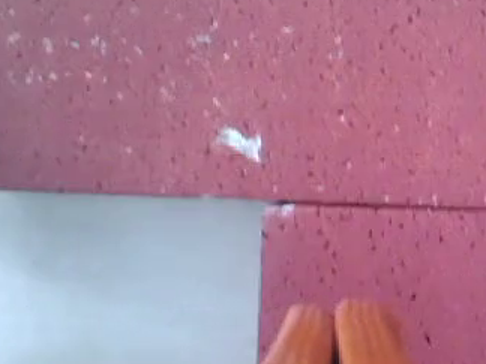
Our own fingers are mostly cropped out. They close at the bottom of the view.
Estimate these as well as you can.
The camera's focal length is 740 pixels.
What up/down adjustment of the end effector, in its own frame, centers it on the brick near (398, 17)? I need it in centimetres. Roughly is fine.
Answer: The gripper should go 3 cm up.
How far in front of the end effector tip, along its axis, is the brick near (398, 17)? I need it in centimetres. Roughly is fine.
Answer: The brick near (398, 17) is 14 cm ahead.
